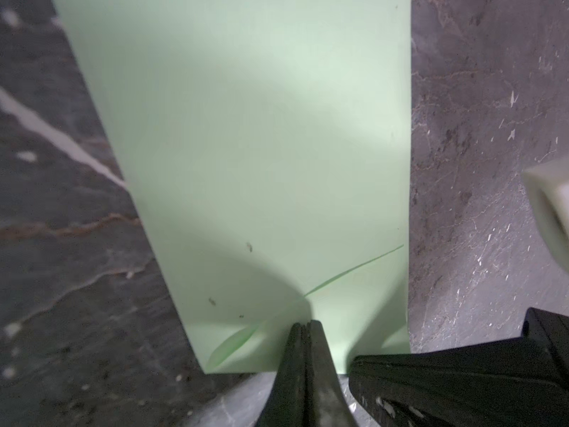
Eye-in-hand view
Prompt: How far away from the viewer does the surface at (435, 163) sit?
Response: about 11.5 centimeters

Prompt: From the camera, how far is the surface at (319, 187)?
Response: about 8.5 centimeters

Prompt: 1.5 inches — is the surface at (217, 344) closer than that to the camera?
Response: no

